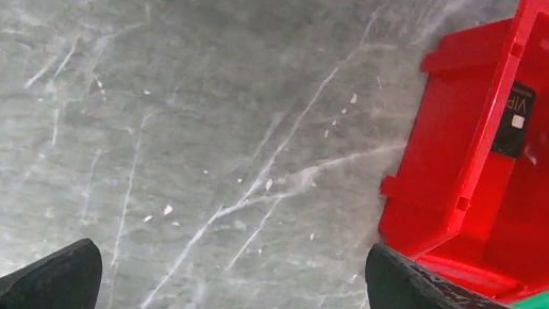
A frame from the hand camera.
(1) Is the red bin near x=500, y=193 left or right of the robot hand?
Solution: Right
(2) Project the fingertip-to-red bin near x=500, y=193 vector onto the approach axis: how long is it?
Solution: 14.7 centimetres
